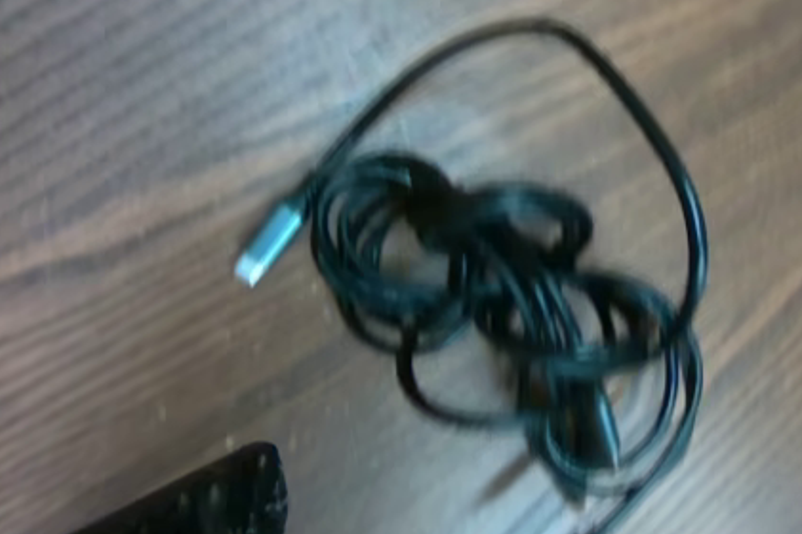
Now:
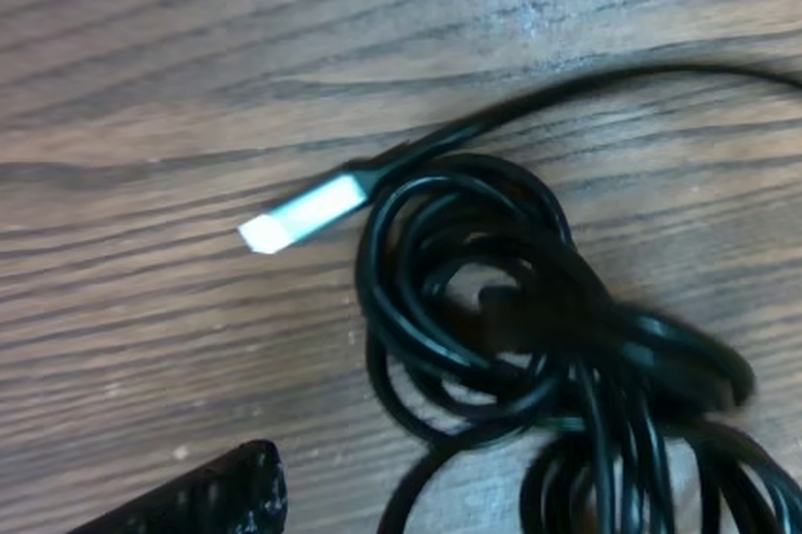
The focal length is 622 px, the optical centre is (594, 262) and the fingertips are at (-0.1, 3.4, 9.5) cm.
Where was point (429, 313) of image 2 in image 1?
[377, 273]
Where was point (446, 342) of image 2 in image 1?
[396, 286]
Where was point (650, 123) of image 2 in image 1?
[475, 96]
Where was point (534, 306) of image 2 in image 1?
[440, 211]
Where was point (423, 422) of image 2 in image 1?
[396, 350]
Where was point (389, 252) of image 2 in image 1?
[333, 242]
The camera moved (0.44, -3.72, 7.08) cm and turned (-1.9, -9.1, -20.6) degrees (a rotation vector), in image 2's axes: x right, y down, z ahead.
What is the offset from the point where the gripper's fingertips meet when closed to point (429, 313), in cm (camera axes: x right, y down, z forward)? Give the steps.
Same point in image 1: (377, 273)
Lens distortion: small
Without the rotation = (377, 273) rotated by (1.9, 9.1, 20.6) degrees = (494, 196)
Shift in y = 196 - 313 = -117 px
Pixels from centre = 196 - 262 = -66 px
Depth = (focal length * move down - pixels from centre * move ahead) / shift = (622 * (-3.72) - (-66) * 7.08) / (-117) = (-2313.84 - (-467.28)) / (-117) = -1846.56 / (-117) = 15.8 cm
Right of the camera = (x - centre x) * depth / focal length = (429 - 594) * 15.8 / 622 = -4.2 cm
Down from the camera = (y - centre y) * depth / focal length = (313 - 262) * 15.8 / 622 = 1.3 cm
From the fingertips = (right, down, depth) - fingertips = (-4.2, 1.3, 15.8) - (-0.1, 3.4, 9.5) = (-4.1, -2.1, 6.3) cm
Between the fingers? no
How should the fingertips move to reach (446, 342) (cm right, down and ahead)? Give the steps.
Same point in image 1: (396, 286)
Lens distortion: small
Without the rotation = (396, 286) rotated by (1.9, 9.1, 20.6) degrees = (506, 214)
Shift in y = 214 - 342 = -128 px
Pixels from centre = 214 - 262 = -48 px
Depth = (focal length * move down - pixels from centre * move ahead) / shift = (622 * (-3.72) - (-48) * 7.08) / (-128) = (-2313.84 - (-339.84)) / (-128) = -1974 / (-128) = 15.4 cm
Right of the camera = (x - centre x) * depth / focal length = (446 - 594) * 15.4 / 622 = -3.7 cm
Down from the camera = (y - centre y) * depth / focal length = (342 - 262) * 15.4 / 622 = 2.0 cm
From the fingertips = (right, down, depth) - fingertips = (-3.7, 2.0, 15.4) - (-0.1, 3.4, 9.5) = (-3.6, -1.4, 5.9) cm
Between the fingers? no
